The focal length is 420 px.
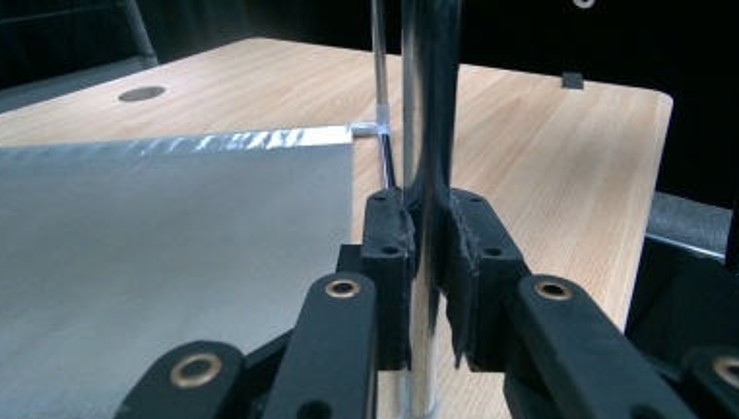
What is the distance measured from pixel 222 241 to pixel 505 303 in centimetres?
21.4

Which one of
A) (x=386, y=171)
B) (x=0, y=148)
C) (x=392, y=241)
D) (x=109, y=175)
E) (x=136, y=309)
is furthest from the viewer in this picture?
(x=0, y=148)

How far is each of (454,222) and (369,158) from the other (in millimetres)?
244

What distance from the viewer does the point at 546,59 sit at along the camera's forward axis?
3.609 ft

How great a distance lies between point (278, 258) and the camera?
9.49 inches

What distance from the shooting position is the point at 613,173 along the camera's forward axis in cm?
29.2

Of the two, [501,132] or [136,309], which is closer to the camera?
[136,309]

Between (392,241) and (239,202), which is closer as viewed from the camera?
(392,241)

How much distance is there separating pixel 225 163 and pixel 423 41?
0.964ft

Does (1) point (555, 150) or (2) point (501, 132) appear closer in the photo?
(1) point (555, 150)

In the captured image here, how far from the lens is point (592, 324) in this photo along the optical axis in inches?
2.42

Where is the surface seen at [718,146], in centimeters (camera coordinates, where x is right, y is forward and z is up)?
(95.7, 111.1, 17.3)

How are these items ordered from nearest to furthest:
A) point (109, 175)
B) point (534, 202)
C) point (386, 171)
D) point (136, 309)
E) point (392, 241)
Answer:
point (392, 241) < point (136, 309) < point (534, 202) < point (386, 171) < point (109, 175)

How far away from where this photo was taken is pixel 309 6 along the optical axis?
4.605 ft

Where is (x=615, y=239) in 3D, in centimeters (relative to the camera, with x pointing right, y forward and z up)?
(14.1, 23.6, -1.7)

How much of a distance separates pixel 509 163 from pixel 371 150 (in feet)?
0.356

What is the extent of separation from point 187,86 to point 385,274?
19.85 inches

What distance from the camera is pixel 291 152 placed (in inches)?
13.69

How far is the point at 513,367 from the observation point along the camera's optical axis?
75 millimetres

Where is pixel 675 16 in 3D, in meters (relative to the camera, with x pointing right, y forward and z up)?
(0.723, 0.953, 0.456)

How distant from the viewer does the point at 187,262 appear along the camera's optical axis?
24.3 cm

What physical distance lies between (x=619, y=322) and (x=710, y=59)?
1.145 meters

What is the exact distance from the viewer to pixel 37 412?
17.5cm
